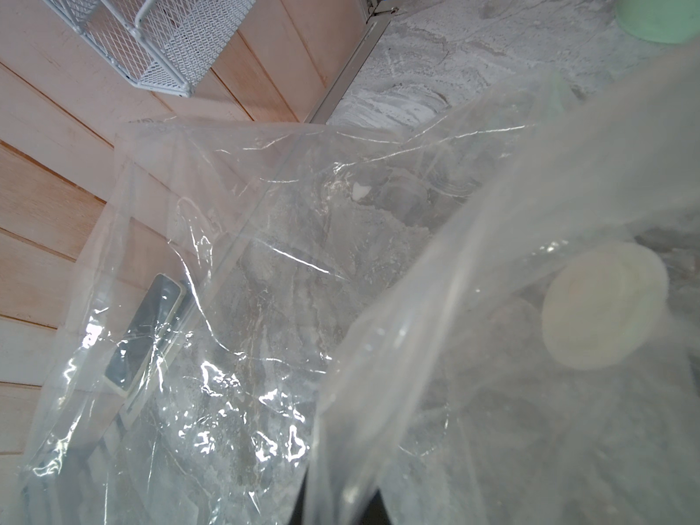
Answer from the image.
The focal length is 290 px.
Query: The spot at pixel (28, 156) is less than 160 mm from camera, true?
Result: no
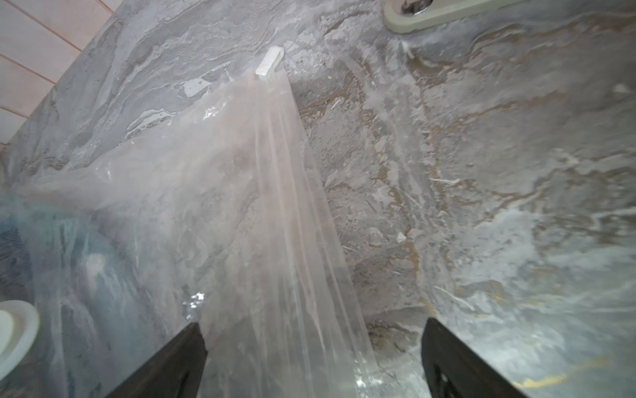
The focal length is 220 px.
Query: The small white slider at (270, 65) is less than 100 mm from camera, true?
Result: no
